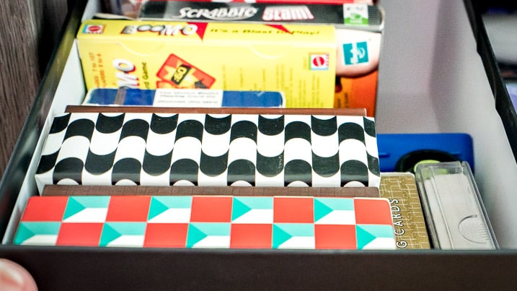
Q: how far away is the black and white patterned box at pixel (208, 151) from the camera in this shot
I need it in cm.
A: 37.2 cm
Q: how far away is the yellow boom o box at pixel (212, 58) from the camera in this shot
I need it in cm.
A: 41.2 cm
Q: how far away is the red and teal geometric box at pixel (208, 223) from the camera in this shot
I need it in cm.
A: 33.9 cm
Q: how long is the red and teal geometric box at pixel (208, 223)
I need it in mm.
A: 130 mm
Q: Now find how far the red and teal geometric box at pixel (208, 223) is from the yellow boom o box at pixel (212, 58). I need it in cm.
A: 10.2 cm
